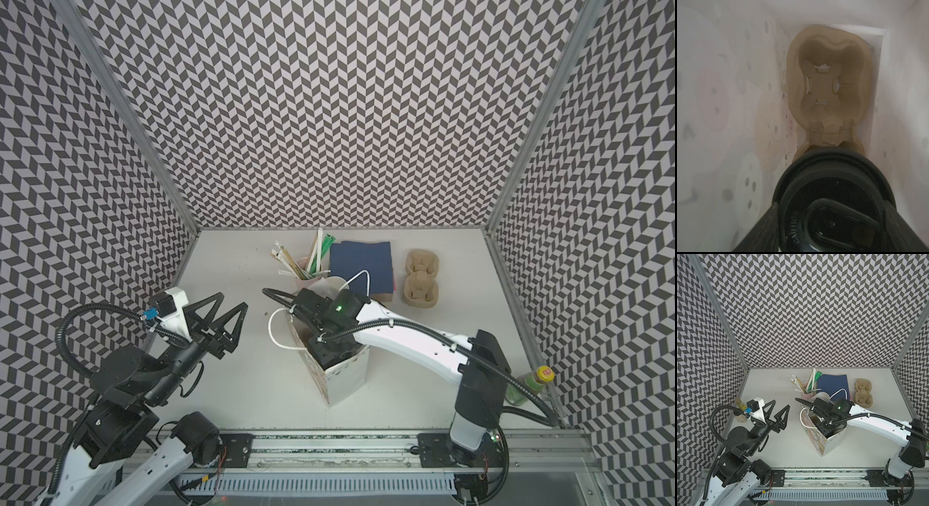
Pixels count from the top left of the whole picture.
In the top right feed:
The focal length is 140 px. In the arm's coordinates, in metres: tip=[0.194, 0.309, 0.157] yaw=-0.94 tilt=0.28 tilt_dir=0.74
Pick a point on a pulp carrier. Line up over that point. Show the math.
Pulp carrier: at (828, 76)
Where the gripper would land: (823, 210)
Offset right in the image ≈ 0.007 m
Offset up in the image ≈ 0.100 m
Image right, in the arm's axes = (cos(yaw), sin(yaw)) = (cos(-0.94), sin(-0.94)) = (0.590, -0.808)
Image up, in the arm's axes = (-sin(yaw), cos(yaw)) = (0.808, 0.590)
Move = offset right × image right + offset up × image up = 0.007 × (0.590, -0.808) + 0.100 × (0.808, 0.590) = (0.085, 0.053) m
Target = tip + move = (0.194, 0.309) + (0.085, 0.053) = (0.279, 0.362) m
Length of the move = √(0.085² + 0.053²) = 0.100 m
Already lined up (within 0.02 m)? 0.100 ≥ 0.02, so no
